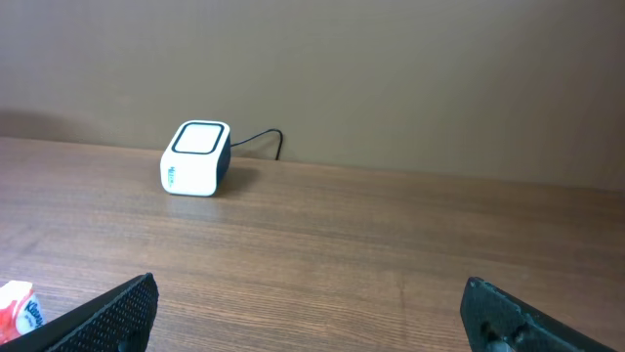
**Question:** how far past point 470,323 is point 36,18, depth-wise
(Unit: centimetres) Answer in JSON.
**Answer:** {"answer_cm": 49.3}

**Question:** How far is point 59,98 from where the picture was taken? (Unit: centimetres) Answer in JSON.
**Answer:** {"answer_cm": 65.1}

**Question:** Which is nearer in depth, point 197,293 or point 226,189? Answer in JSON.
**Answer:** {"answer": "point 197,293"}

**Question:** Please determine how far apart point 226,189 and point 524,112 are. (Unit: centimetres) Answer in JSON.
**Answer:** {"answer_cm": 52.9}

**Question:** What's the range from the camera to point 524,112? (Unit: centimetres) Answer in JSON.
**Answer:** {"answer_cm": 54.5}

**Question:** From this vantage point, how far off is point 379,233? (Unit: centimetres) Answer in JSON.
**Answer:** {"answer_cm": 43.2}

